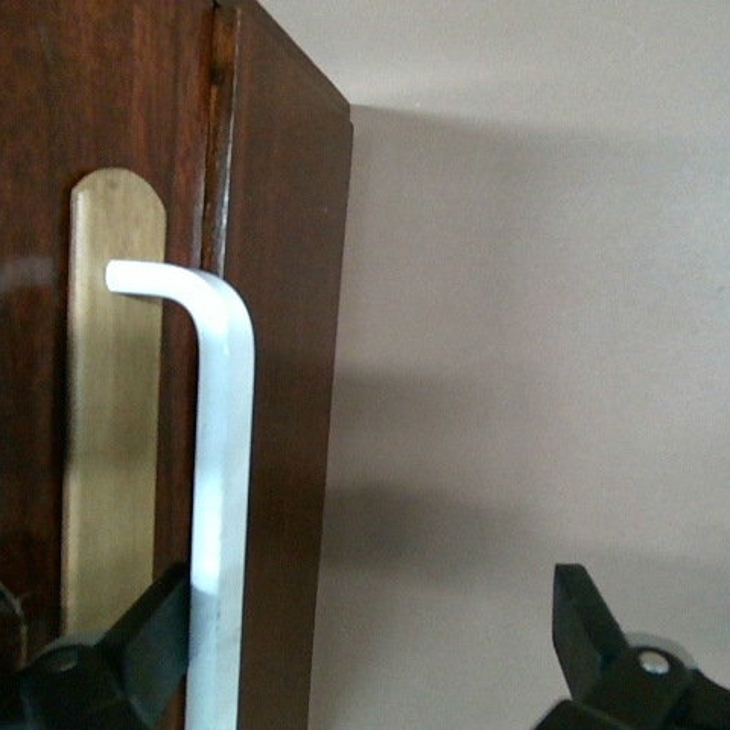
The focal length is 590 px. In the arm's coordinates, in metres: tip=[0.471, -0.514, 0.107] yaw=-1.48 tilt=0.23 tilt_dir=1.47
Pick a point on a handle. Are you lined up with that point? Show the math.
Handle: pixel (222, 455)
Spot straight below the gripper: (451, 493)
Error right in the picture ≈ -0.025 m
Error up in the picture ≈ 0.044 m
Picture right, in the arm's axes = (cos(yaw), sin(yaw)) = (cos(-1.48), sin(-1.48)) = (0.091, -0.996)
Picture up, in the arm's axes = (-sin(yaw), cos(yaw)) = (0.996, 0.091)
Move = error right * picture right + error up * picture up = -0.025 * (0.091, -0.996) + 0.044 * (0.996, 0.091) = (0.042, 0.029) m
New position = tip + move = (0.471, -0.514) + (0.042, 0.029) = (0.513, -0.485) m
Distance to move = sqrt(0.042^2 + 0.029^2) = 0.051 m
Lined up (within 0.02 m)? 0.051 >= 0.02, so no
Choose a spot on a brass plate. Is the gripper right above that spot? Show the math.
Brass plate: pixel (111, 412)
Spot straight below the gripper: (451, 493)
Error right in the picture ≈ -0.055 m
Error up in the picture ≈ 0.054 m
Picture right, in the arm's axes = (cos(yaw), sin(yaw)) = (cos(-1.48), sin(-1.48)) = (0.091, -0.996)
Picture up, in the arm's axes = (-sin(yaw), cos(yaw)) = (0.996, 0.091)
Move = error right * picture right + error up * picture up = -0.055 * (0.091, -0.996) + 0.054 * (0.996, 0.091) = (0.049, 0.060) m
New position = tip + move = (0.471, -0.514) + (0.049, 0.060) = (0.520, -0.454) m
Distance to move = sqrt(0.049^2 + 0.060^2) = 0.077 m
Lined up (within 0.02 m)? 0.077 >= 0.02, so no
